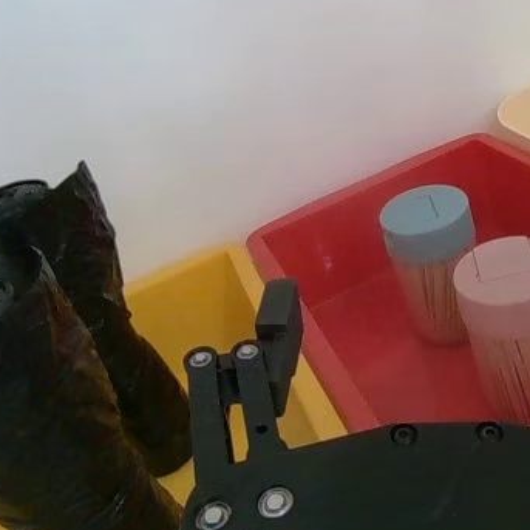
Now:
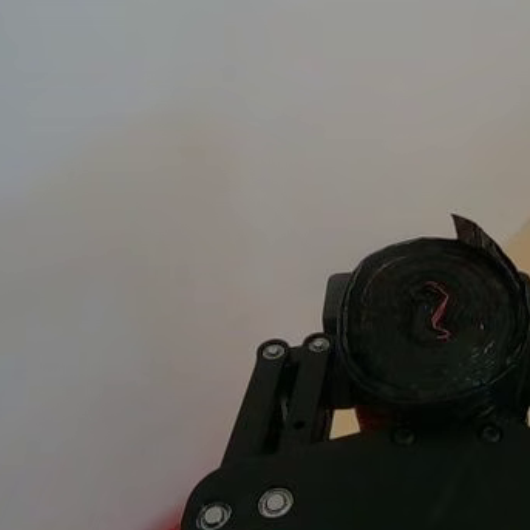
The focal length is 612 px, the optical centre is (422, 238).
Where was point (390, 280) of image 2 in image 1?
moved
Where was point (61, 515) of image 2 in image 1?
[278, 131]
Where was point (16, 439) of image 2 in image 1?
[250, 36]
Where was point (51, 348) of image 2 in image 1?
out of view
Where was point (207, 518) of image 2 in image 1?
on the gripper
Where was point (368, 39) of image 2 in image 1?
out of view
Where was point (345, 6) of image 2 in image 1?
out of view
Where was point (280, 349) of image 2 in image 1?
on the gripper
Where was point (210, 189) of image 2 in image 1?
out of view
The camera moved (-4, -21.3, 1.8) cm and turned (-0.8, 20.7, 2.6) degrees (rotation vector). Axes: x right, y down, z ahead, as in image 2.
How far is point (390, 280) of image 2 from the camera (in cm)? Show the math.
In image 1: it moved, so can't triangulate
Estimated depth ≈ 14.9 cm
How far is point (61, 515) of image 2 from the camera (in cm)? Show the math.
In image 1: (278, 131)
Lens distortion: too large to triangulate
Estimated depth ≈ 31.6 cm
